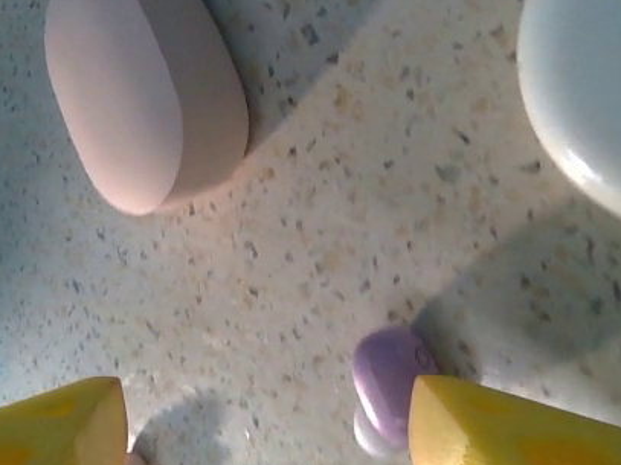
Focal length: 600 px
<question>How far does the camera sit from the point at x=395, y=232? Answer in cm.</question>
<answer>Approximately 11.9 cm</answer>
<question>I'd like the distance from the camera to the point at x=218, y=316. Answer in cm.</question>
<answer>Approximately 15.6 cm</answer>
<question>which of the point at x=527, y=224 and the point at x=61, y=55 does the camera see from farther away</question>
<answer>The point at x=61, y=55</answer>
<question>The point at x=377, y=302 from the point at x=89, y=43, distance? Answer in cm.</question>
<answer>Approximately 8.3 cm</answer>
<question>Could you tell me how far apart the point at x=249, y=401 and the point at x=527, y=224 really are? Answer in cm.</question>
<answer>Approximately 8.6 cm</answer>
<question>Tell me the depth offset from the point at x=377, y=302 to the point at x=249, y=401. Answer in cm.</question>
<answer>Approximately 3.0 cm</answer>
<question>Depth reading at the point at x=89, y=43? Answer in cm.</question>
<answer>Approximately 12.4 cm</answer>
